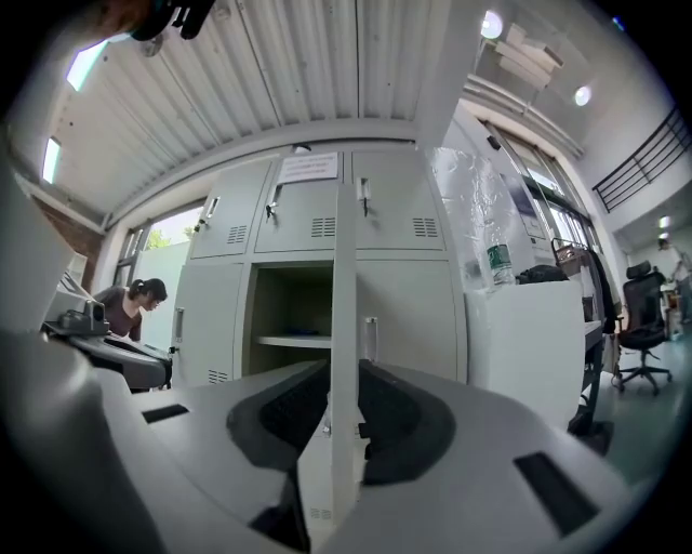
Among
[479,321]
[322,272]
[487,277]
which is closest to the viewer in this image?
[479,321]

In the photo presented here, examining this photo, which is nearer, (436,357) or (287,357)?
(436,357)

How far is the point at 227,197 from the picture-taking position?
513 millimetres

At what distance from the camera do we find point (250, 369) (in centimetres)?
38.4

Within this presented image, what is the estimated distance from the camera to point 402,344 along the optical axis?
0.353 meters

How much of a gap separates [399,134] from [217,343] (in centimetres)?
183.1

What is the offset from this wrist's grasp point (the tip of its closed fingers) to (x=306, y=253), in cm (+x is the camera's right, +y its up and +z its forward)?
(-9.5, 12.4, 32.0)

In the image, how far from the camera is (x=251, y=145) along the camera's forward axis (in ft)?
3.699

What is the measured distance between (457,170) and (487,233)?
306mm

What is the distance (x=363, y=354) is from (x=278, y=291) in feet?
1.398

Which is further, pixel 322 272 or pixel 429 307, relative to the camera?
pixel 322 272

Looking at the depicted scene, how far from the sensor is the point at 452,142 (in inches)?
46.18

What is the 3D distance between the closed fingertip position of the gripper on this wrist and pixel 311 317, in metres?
0.682

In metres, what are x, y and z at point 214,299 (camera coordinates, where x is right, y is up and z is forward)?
(-0.382, -0.055, 0.404)

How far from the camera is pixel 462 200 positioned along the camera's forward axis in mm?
459

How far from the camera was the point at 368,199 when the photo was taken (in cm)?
45.9

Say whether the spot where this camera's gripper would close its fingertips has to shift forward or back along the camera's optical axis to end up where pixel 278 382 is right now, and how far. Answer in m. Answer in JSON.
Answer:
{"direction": "back", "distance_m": 0.039}

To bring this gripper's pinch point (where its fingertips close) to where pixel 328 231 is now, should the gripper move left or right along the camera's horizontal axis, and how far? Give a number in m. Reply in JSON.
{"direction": "left", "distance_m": 0.039}

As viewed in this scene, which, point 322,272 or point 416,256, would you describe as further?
point 322,272

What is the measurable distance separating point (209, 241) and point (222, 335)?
1.080 feet

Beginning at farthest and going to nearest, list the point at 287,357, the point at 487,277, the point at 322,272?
the point at 287,357 > the point at 322,272 > the point at 487,277

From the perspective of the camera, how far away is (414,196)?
45.7 cm

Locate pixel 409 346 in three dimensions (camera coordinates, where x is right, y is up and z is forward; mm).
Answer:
(150, -155, 351)

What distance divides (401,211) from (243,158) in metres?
1.659

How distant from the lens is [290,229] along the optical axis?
1.478 ft

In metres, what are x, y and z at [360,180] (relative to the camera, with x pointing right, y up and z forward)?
(0.051, 0.327, 0.483)

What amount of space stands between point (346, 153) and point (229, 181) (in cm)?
49.2
